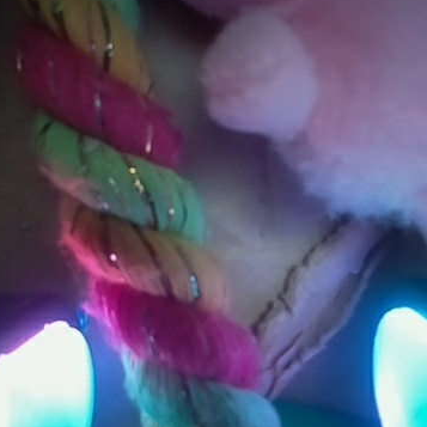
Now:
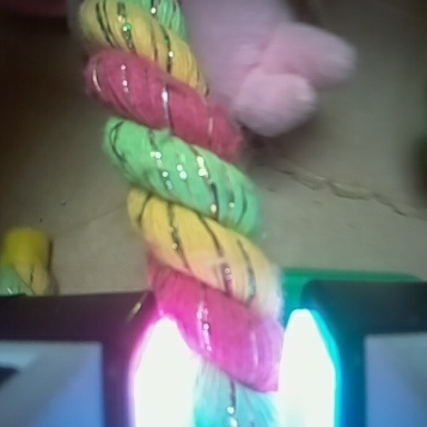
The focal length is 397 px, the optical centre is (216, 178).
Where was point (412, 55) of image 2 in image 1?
out of view
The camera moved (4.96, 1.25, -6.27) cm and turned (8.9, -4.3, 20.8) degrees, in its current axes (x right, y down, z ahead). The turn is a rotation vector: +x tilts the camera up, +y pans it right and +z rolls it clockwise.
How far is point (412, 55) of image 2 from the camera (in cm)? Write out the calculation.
Same point in image 1: out of view, so can't triangulate
Depth by eye ~ 13.2 cm
